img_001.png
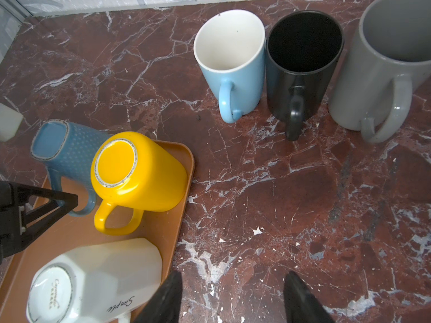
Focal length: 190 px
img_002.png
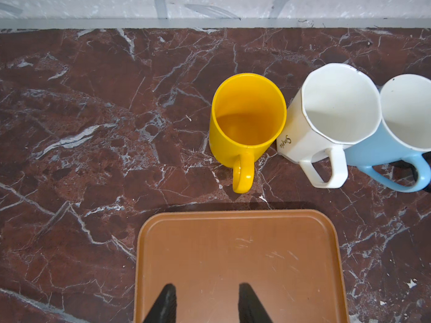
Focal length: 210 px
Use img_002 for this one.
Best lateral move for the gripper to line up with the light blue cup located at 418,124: right.
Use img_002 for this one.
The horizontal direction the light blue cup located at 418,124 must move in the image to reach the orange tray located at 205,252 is left.
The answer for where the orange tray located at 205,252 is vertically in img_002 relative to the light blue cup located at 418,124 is down.
